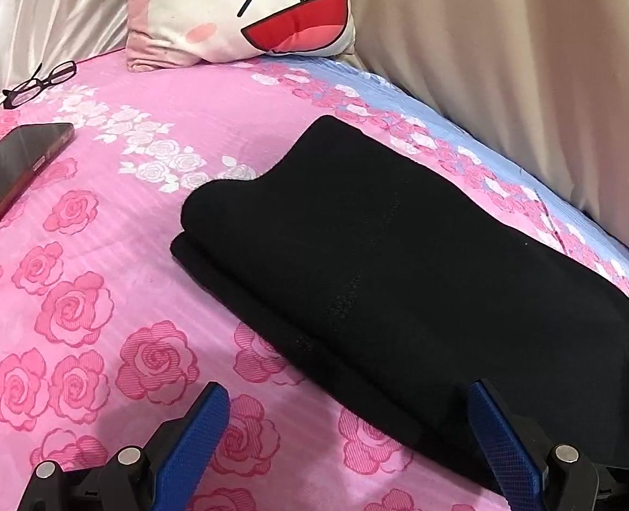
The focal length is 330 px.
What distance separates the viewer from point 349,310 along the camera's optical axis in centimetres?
11.8

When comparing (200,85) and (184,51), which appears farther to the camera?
(184,51)

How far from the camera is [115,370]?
0.106 m

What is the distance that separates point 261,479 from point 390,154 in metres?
0.193

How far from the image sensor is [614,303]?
19.4 cm

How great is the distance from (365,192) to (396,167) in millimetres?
35

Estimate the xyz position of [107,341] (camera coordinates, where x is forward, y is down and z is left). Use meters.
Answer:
(0.112, 0.031, 0.084)

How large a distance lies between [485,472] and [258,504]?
9.2 cm

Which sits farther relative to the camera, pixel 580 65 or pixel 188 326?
pixel 580 65

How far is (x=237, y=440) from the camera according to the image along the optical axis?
102 mm

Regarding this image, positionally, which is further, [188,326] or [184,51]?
[184,51]

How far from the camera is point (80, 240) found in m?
0.140

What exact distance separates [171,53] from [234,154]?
0.866 feet

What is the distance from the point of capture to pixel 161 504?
0.178 ft

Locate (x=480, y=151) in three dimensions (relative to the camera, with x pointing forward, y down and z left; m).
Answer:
(0.430, -0.158, -0.236)

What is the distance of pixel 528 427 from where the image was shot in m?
0.070

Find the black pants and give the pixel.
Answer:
[402, 280]

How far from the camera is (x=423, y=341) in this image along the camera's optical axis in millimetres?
117
